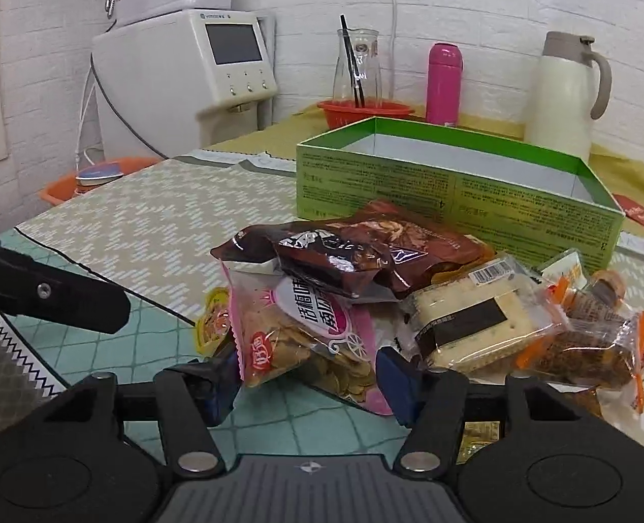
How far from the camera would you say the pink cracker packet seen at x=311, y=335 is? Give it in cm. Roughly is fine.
approx. 16 centimetres

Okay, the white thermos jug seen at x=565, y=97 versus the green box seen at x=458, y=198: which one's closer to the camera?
the green box

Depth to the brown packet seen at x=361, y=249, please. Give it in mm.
approx. 210 millimetres

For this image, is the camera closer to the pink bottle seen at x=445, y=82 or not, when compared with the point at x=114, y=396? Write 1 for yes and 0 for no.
0

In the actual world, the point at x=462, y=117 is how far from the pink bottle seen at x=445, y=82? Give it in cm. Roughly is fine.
approx. 11 centimetres

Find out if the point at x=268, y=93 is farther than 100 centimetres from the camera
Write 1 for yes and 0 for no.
0

